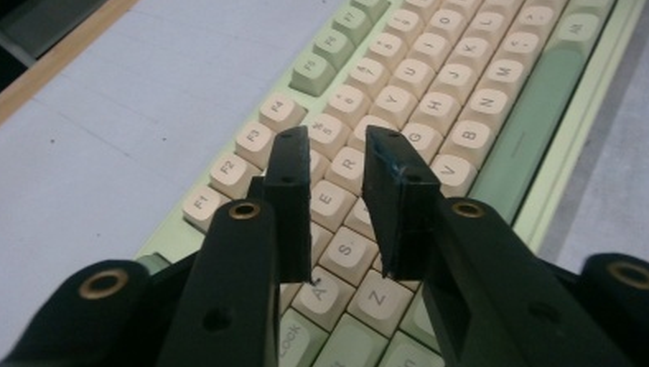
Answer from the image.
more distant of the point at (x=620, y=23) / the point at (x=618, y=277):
point at (x=620, y=23)
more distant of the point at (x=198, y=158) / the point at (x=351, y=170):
point at (x=198, y=158)
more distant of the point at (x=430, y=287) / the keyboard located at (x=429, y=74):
keyboard located at (x=429, y=74)
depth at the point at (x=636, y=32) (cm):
18.7
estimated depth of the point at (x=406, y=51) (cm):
18.0
